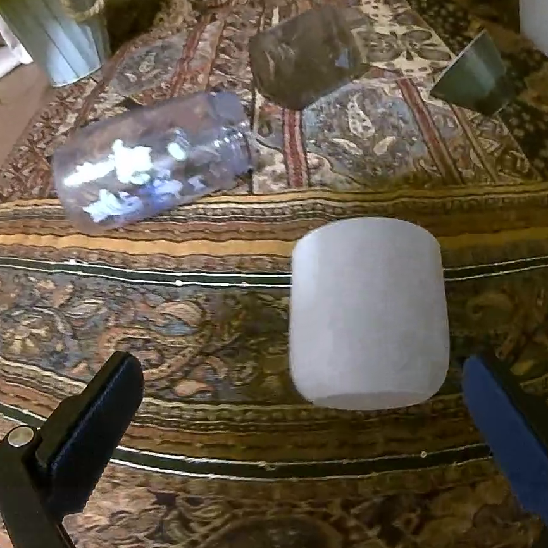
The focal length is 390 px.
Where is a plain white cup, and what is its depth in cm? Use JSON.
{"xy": [369, 312], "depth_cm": 13.7}
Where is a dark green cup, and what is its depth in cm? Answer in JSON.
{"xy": [474, 73], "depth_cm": 25.6}
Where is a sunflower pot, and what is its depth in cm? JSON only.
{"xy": [52, 24], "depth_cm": 32.4}
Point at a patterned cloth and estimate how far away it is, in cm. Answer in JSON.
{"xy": [243, 258], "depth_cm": 22.5}
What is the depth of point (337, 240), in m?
0.15
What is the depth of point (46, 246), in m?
0.24
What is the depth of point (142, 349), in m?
0.20
